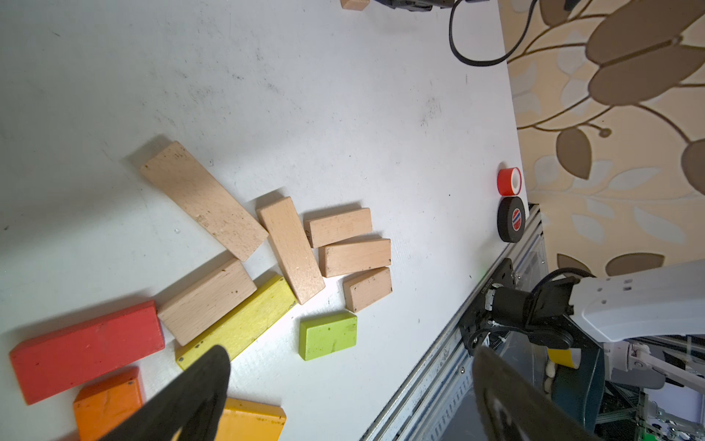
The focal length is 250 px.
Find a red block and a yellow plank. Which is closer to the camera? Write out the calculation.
Red block: at (77, 360), depth ≈ 14.0 cm
Yellow plank: at (233, 333), depth ≈ 19.0 cm
Comparison: 14.0 < 19.0
Answer: red block
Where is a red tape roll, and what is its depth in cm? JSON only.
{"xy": [510, 175], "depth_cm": 46.2}
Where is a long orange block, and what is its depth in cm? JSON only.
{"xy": [106, 401], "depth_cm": 14.7}
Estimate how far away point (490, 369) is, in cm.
8.3
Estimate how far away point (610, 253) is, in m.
0.551
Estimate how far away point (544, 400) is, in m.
0.067
